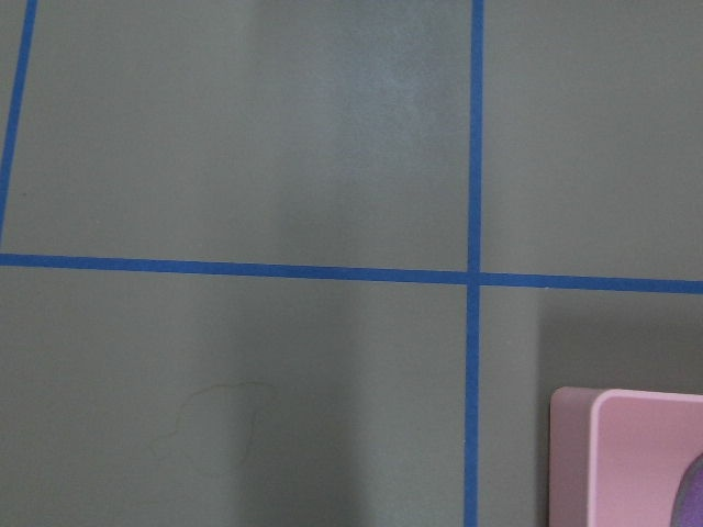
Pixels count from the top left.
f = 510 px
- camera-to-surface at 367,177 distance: 43.1cm
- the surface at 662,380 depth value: 39.7cm
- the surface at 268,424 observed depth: 40.7cm
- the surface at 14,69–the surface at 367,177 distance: 33.7cm
